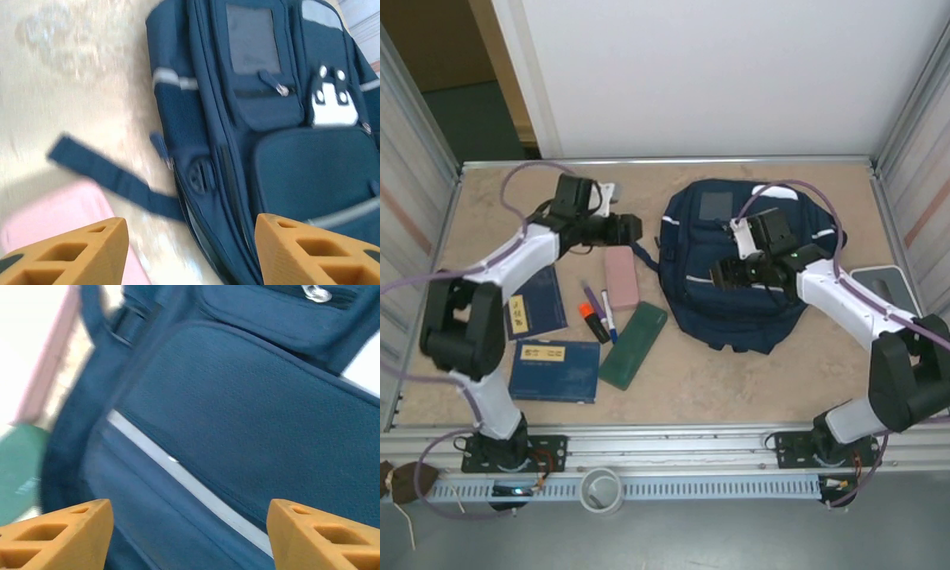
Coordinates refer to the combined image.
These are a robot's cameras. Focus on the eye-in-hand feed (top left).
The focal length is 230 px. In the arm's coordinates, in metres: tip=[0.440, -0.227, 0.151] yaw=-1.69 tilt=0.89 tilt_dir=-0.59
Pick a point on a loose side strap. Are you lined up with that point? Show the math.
Loose side strap: pixel (113, 178)
Spot straight below the gripper: (115, 218)
Gap right in the image ≈ -0.006 m
Gap up in the image ≈ 0.035 m
Image right, in the arm's axes = (cos(yaw), sin(yaw)) = (cos(-1.69), sin(-1.69)) = (-0.119, -0.993)
Image up, in the arm's axes = (-sin(yaw), cos(yaw)) = (0.993, -0.119)
Move = gap right × image right + gap up × image up = -0.006 × (-0.119, -0.993) + 0.035 × (0.993, -0.119) = (0.035, 0.002) m
Goal = tip + move = (0.440, -0.227) + (0.035, 0.002) = (0.475, -0.225) m
Length of the move = √(0.035² + 0.002²) = 0.035 m
Lined up (within 0.02 m)? 0.035 ≥ 0.02, so no
